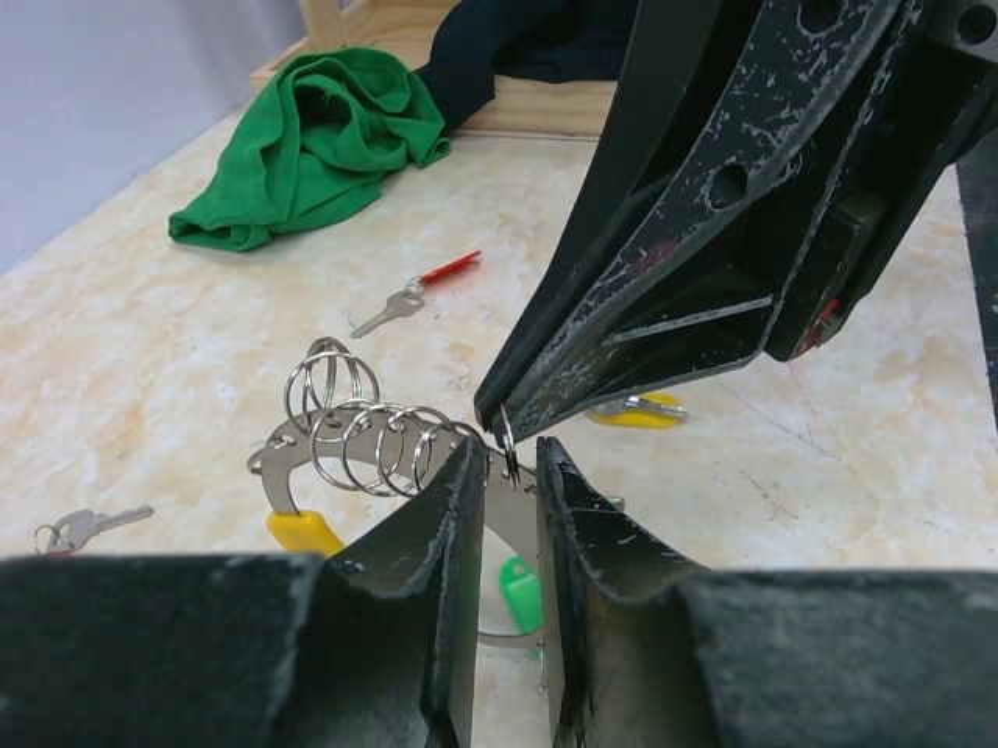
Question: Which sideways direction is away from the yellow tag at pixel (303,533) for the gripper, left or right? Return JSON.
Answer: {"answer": "right"}

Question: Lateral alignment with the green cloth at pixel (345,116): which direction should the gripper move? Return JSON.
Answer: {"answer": "left"}

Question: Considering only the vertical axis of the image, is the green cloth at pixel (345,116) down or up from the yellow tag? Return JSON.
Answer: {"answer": "up"}

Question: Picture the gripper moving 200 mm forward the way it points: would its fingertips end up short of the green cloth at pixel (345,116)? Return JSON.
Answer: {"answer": true}

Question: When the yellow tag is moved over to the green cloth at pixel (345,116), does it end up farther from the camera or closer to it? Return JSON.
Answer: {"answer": "farther"}

